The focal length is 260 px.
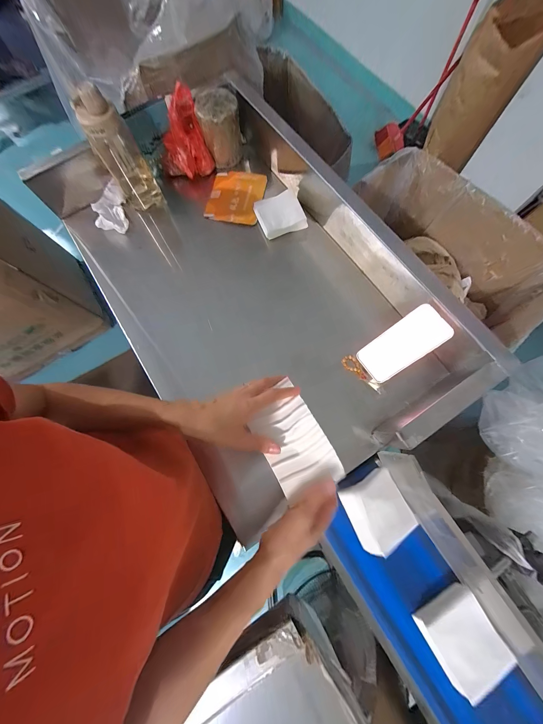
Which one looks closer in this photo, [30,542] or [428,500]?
[30,542]

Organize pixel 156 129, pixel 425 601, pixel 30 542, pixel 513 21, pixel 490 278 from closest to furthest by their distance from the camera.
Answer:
1. pixel 30 542
2. pixel 425 601
3. pixel 156 129
4. pixel 490 278
5. pixel 513 21

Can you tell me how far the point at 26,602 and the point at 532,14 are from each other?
1.905m

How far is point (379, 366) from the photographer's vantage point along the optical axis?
49.0 centimetres

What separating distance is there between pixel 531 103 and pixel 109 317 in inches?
82.46

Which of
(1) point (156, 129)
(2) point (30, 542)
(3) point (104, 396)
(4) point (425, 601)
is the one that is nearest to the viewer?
(2) point (30, 542)

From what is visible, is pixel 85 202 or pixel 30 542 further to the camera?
pixel 85 202

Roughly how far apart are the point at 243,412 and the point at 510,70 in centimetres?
169.4

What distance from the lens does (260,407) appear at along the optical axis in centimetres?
36.7

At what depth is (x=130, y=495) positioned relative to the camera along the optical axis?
0.808 ft

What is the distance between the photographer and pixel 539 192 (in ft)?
3.696

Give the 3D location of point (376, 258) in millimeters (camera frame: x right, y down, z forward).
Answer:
(208, -205, 505)

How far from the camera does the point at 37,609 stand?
0.152 m

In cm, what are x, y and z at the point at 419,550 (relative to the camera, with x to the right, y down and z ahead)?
(25.2, 32.2, 43.5)

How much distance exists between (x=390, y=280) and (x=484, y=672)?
60.5cm

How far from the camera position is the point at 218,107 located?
1.755ft

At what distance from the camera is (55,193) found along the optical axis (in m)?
0.604

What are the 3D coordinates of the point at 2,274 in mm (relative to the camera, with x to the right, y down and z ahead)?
(-945, -308, 896)

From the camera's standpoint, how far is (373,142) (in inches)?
67.71

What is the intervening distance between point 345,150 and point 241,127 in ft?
1.574

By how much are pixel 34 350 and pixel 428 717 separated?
161.6 centimetres

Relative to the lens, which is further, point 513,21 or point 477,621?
point 513,21

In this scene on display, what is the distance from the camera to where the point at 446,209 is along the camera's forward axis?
794 mm
